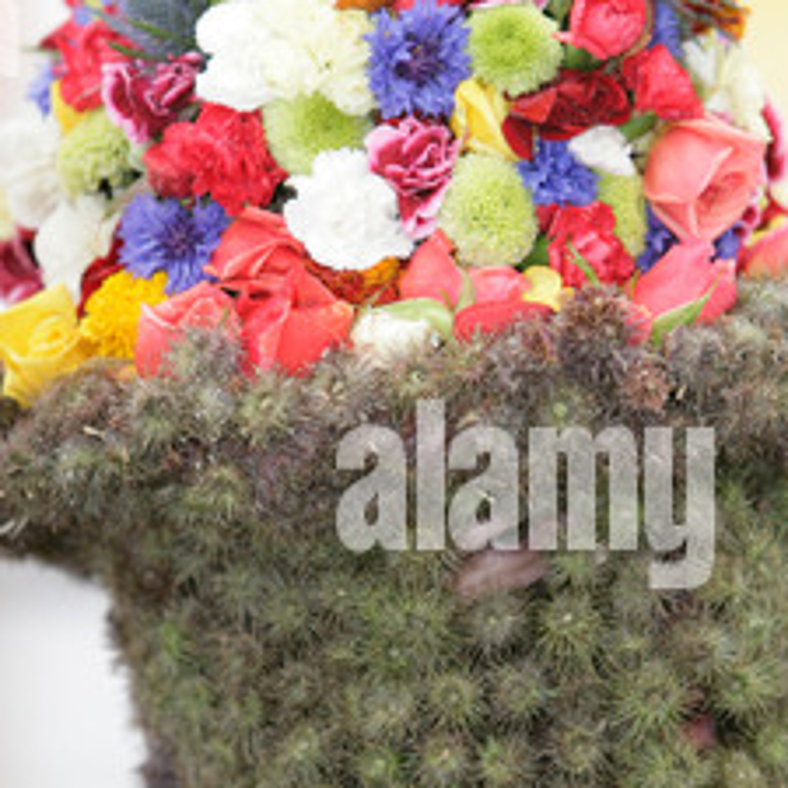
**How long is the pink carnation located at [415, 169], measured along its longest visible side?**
It's 42mm long.

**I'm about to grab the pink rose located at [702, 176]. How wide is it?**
Something like 45mm.

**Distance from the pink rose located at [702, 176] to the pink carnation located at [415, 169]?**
110mm or so.

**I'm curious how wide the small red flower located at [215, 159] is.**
I'd say 50mm.

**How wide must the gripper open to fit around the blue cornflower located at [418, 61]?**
My estimate is 45mm.

